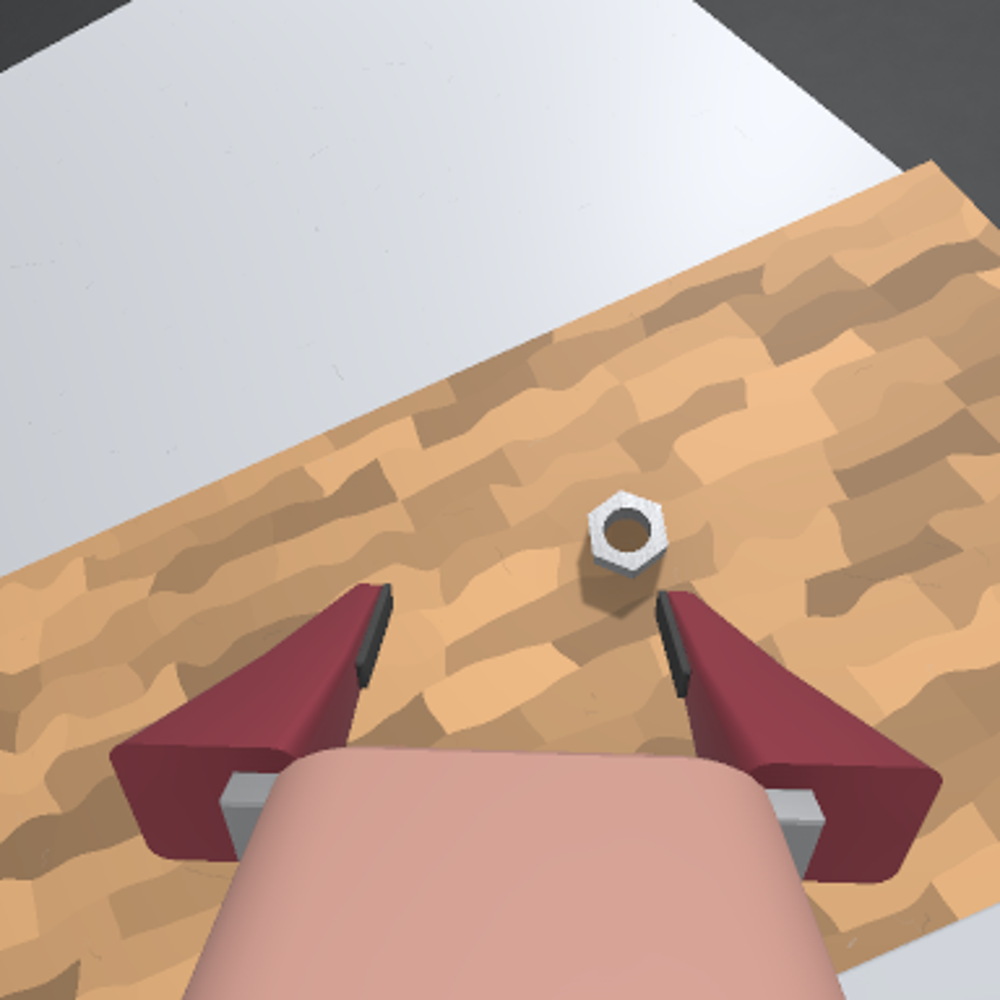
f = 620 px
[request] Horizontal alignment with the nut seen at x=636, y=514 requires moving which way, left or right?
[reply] right
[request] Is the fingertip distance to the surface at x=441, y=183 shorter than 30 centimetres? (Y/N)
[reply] Y
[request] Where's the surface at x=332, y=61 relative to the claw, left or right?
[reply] left
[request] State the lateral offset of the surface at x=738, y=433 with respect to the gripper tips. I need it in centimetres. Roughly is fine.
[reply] 8 right
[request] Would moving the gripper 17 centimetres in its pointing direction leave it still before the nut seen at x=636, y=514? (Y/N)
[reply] N
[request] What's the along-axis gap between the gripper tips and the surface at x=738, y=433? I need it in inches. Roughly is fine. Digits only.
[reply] 4
